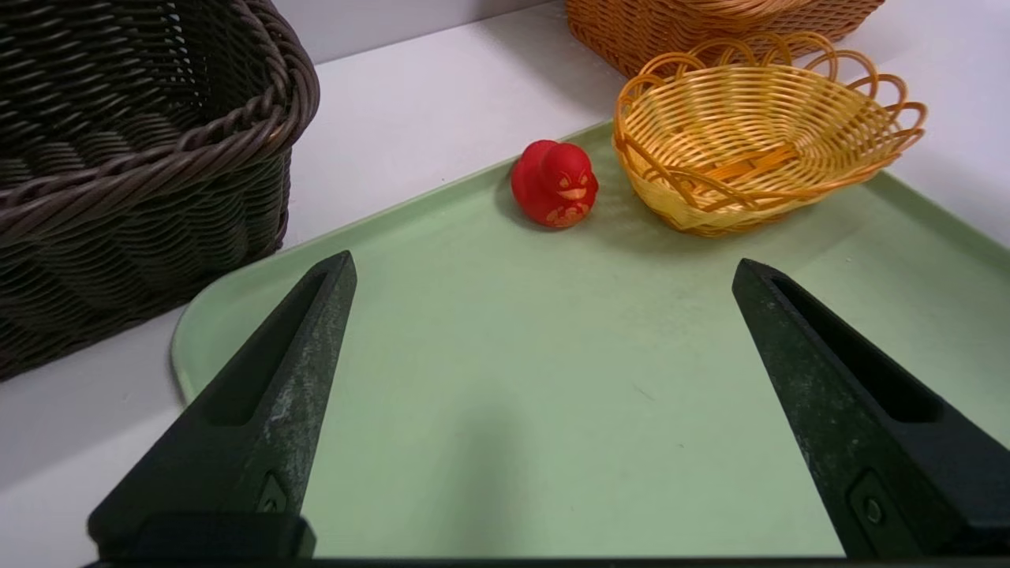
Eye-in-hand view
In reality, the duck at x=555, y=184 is 4.7 centimetres wide.
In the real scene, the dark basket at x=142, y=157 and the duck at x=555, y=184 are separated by 17.0 centimetres, point to point.
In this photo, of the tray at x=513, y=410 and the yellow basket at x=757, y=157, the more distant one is the yellow basket.
